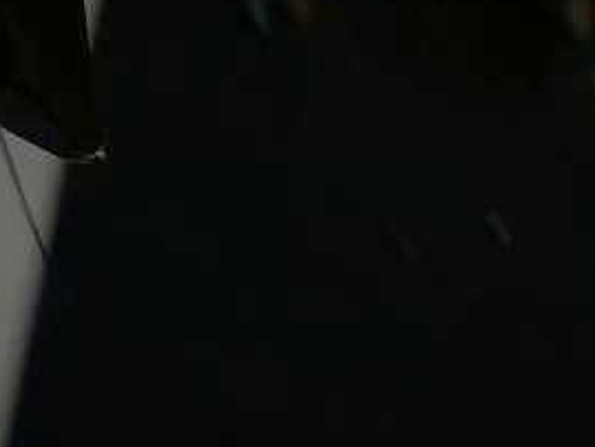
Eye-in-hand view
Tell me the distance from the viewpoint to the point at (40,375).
That's 64.9 centimeters.

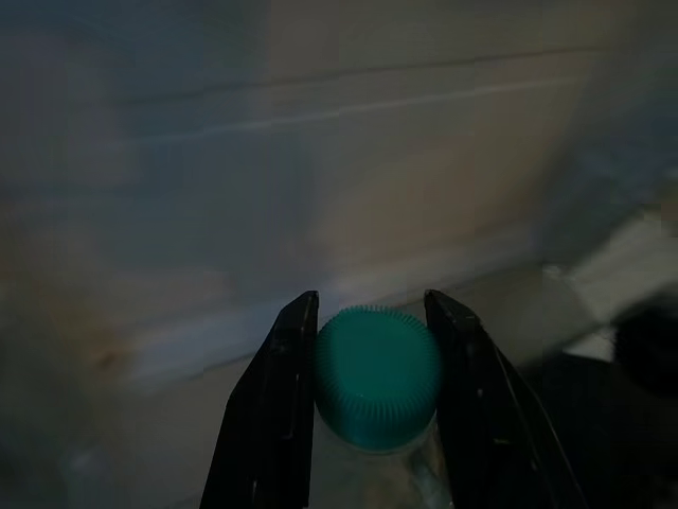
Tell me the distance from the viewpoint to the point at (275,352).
That's 8.6 centimeters.

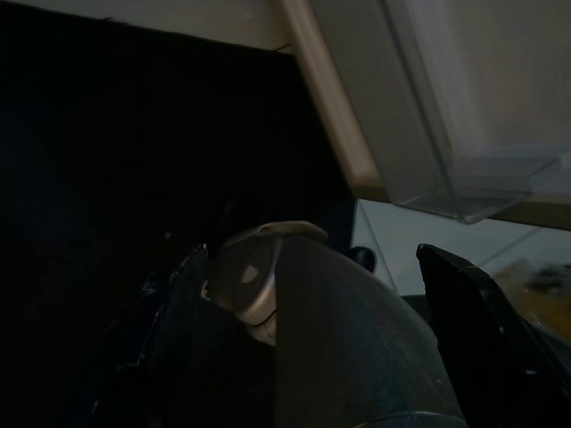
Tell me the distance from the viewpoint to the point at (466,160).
That's 32.9 centimeters.

